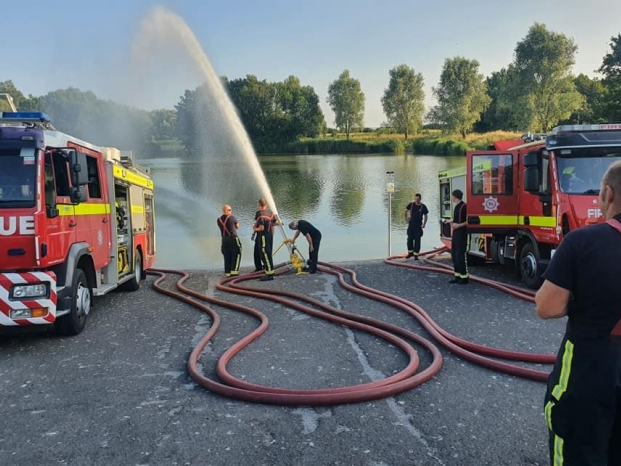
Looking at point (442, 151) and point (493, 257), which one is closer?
point (493, 257)

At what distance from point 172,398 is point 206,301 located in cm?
431

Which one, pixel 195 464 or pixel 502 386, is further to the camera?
pixel 502 386

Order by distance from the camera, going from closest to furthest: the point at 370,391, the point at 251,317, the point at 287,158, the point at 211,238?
the point at 370,391, the point at 251,317, the point at 211,238, the point at 287,158

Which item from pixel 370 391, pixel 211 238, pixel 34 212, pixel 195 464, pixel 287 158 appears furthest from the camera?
pixel 287 158

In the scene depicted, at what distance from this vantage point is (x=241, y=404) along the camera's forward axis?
447cm

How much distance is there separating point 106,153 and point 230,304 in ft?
10.4

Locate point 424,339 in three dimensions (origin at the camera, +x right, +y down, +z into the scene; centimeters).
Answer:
(125, 117, 591)

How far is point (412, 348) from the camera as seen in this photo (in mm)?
5629

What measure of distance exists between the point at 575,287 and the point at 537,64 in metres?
60.9

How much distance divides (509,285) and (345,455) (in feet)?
22.3

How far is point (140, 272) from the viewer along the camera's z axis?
11.2 metres

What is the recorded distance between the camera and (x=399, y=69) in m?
74.3

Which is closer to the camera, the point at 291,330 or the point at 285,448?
the point at 285,448

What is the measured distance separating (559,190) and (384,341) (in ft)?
14.4

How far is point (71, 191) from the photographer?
6.45 metres

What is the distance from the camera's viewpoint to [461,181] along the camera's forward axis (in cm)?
1294

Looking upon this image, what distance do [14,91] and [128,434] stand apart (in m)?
38.9

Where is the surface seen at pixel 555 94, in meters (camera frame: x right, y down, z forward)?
(25.51, -14.42, 55.97)

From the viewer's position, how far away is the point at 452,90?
7013cm

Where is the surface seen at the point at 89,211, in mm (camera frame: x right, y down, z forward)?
(-3168, -309, 7684)

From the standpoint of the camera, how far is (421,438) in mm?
3829

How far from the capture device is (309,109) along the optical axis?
5331cm
